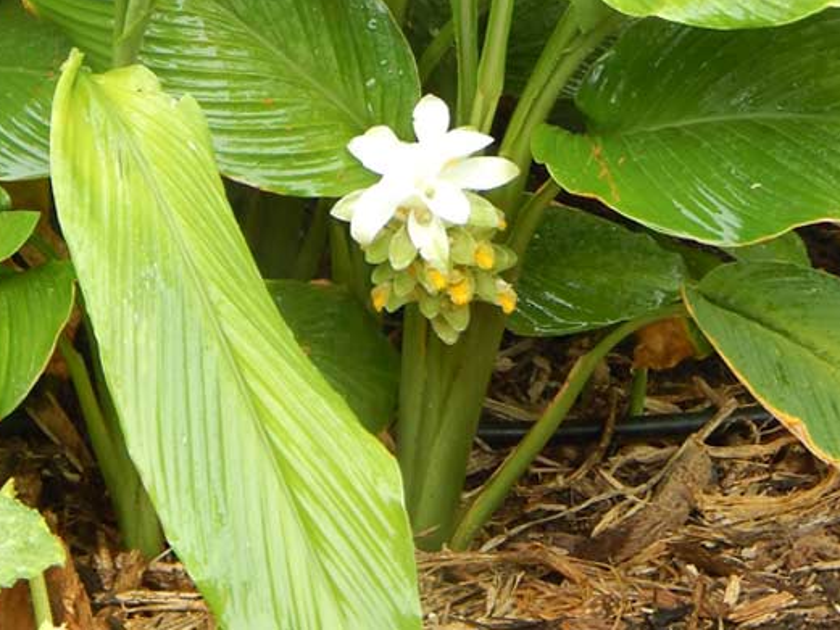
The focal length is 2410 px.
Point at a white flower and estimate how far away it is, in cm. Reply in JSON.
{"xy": [421, 181], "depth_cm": 152.8}
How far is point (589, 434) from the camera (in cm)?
195.1
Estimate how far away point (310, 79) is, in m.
1.650
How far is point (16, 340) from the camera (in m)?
1.566
